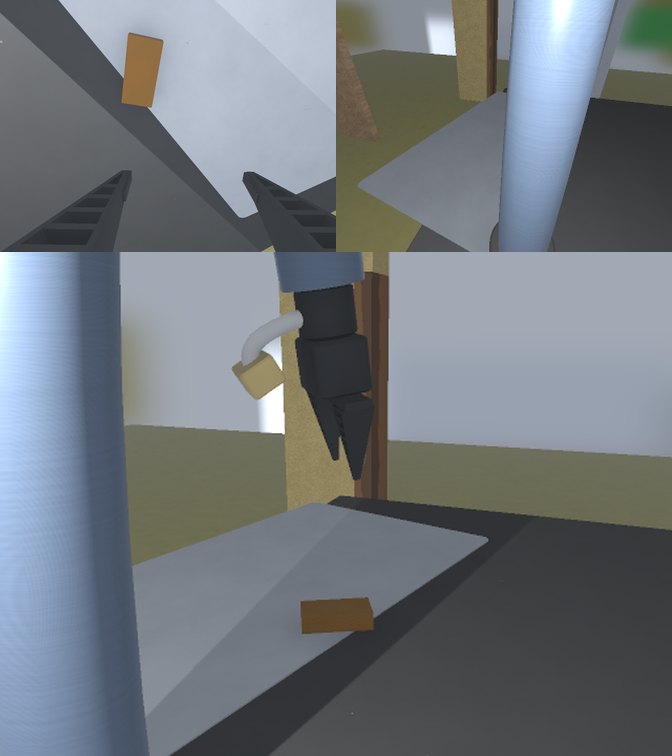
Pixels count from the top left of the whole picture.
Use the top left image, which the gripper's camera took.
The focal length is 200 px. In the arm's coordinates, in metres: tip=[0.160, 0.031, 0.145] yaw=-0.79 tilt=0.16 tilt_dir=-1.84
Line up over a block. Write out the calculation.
Block: pixel (141, 69)
Where the gripper would land: (167, 87)
Gap right in the image: about -0.026 m
Gap up in the image: about 0.024 m
Image right, in the arm's axes = (cos(yaw), sin(yaw)) = (cos(-0.79), sin(-0.79)) = (0.704, -0.710)
Image up, in the arm's axes = (-sin(yaw), cos(yaw)) = (0.710, 0.704)
Move = gap right * image right + gap up * image up = -0.026 * (0.704, -0.710) + 0.024 * (0.710, 0.704) = (-0.001, 0.035) m
Target = tip + move = (0.160, 0.031) + (-0.001, 0.035) = (0.159, 0.066) m
Distance to move = sqrt((-0.001)^2 + 0.035^2) = 0.035 m
Lined up before the move (within 0.02 m)? 0.035 >= 0.02, so no
